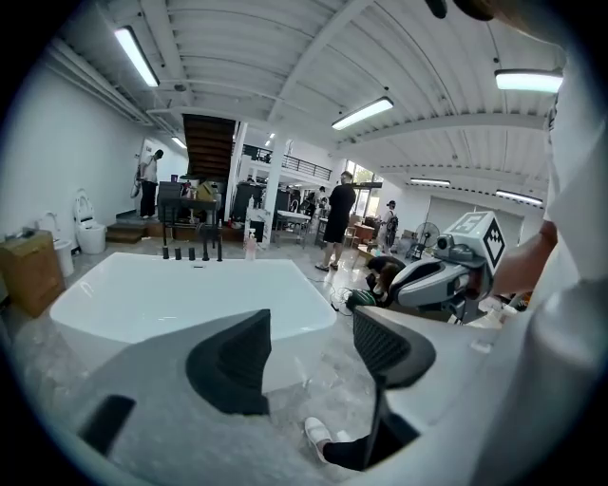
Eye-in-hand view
> I'd like to know the distance between the tub @ (189,298) and point (413,158).
~4.90 m
> I'd like to know the distance between point (319,124) and point (356,114).
~1.35 m
> I'd like to know the distance between point (194,197) and point (401,170).
~5.46 m
> I'd like to know the distance between point (380,157) and point (258,189).
~3.47 m
> camera to the tub @ (189,298) distance pls
Around 0.85 m.
> Which has more distance from the camera: point (401,170) or point (194,197)?
That would be point (401,170).
> Quick one: depth of point (319,124)?
It's roughly 2.67 m from the lens.
